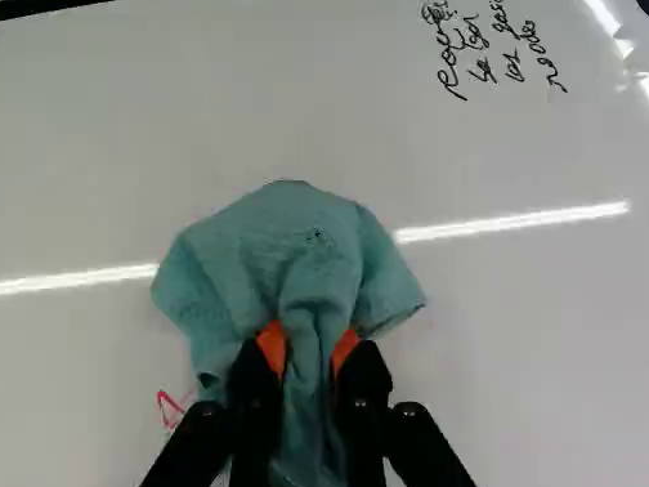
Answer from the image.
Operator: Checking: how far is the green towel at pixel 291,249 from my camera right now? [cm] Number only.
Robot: 15.6
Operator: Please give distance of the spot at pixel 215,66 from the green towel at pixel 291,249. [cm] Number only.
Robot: 23.8
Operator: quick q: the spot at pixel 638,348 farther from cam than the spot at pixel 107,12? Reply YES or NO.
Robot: NO.
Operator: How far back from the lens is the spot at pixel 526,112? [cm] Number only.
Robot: 29.8
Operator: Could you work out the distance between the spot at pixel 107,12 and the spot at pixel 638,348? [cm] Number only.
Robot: 55.2
